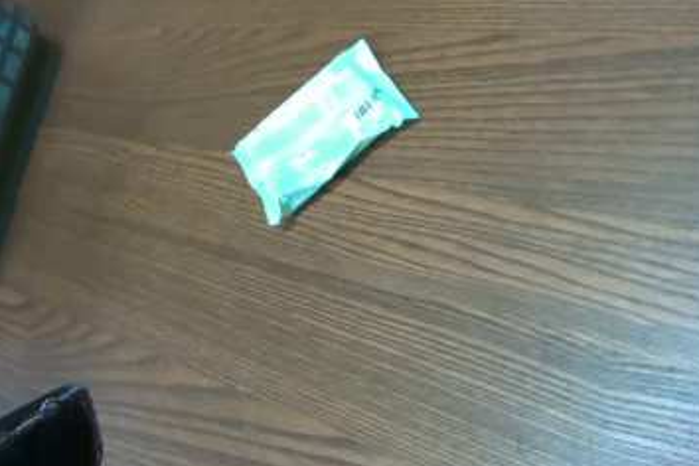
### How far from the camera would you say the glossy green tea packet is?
18 inches.

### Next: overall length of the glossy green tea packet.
5 inches.

